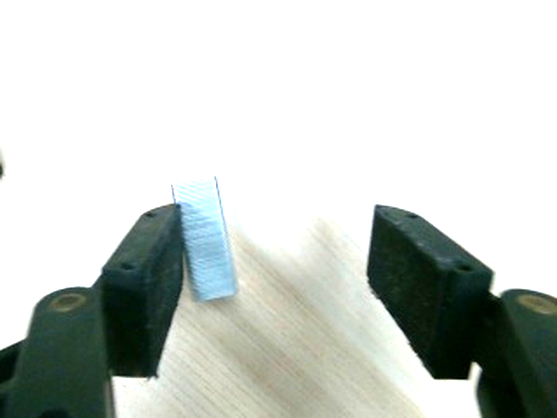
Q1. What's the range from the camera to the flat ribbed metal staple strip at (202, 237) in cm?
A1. 9.1 cm.

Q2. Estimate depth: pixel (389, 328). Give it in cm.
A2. 12.6 cm.

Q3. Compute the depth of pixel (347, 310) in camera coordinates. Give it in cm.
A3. 12.4 cm.

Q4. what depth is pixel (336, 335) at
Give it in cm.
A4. 12.3 cm.

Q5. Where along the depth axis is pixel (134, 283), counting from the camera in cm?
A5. 6.1 cm.

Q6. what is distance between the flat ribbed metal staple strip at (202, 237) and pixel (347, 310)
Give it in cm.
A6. 5.8 cm.

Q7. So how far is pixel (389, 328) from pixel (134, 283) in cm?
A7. 9.2 cm.

